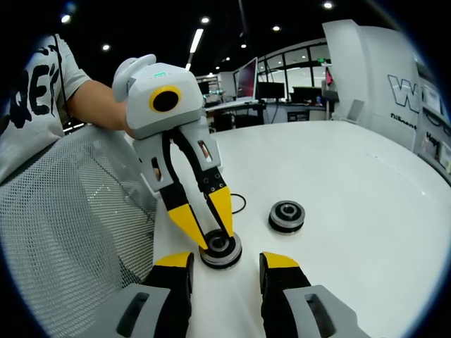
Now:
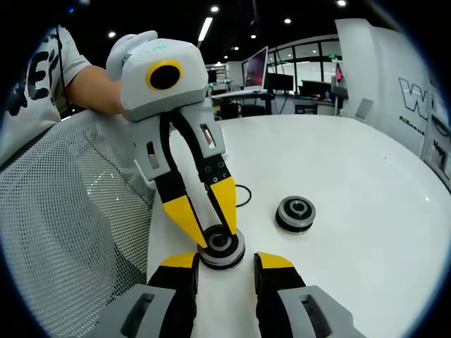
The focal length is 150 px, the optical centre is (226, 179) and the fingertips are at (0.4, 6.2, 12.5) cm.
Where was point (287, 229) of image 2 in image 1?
[280, 230]
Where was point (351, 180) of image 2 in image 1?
[341, 182]
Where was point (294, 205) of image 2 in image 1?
[285, 208]
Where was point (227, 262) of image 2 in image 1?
[225, 261]
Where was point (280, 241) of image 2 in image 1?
[273, 241]
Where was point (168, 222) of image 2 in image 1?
[171, 228]
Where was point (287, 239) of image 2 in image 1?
[280, 239]
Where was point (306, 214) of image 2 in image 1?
[296, 216]
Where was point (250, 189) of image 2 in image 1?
[244, 197]
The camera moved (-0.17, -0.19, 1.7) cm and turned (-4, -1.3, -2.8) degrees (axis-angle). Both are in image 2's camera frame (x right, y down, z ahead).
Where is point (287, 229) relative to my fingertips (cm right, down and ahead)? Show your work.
Match in image 1: (280, 230)
Lens distortion: small
Without the rotation = (280, 230) rotated by (4, 1.3, 2.8) degrees = (280, 222)
Parallax in x = 280 - 287 = -7 px, too small to triangulate
Depth ~ 13.6 cm
Right of the camera ~ 6.1 cm
Down from the camera ~ 5.0 cm
Offset = (right, down, depth) - fingertips = (6.1, 5.0, 13.6) - (0.4, 6.2, 12.5) = (5.7, -1.2, 1.1) cm
If I closed now, would that point be between the fingertips? no
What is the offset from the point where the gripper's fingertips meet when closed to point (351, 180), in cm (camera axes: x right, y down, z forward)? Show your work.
Match in image 1: (341, 182)
Lens distortion: too large to triangulate
Depth ~ 19.4 cm
Right of the camera ~ 21.8 cm
Down from the camera ~ 0.1 cm
Offset = (right, down, depth) - fingertips = (21.8, 0.1, 19.4) - (0.4, 6.2, 12.5) = (21.4, -6.1, 6.9) cm
If I closed now, would that point be between the fingertips? no
